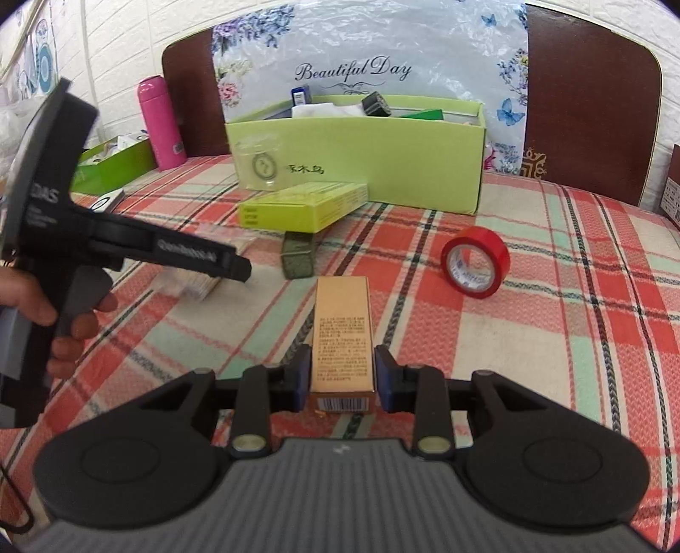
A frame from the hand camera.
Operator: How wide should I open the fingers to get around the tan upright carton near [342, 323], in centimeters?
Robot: 2.6 centimeters
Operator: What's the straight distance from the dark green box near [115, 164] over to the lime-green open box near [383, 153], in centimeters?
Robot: 52.1 centimeters
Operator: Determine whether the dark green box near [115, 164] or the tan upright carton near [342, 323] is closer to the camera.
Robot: The tan upright carton
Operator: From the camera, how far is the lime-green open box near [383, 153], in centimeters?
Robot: 27.8 centimeters
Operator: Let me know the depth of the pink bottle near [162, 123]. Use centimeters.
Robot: 48.7 centimeters
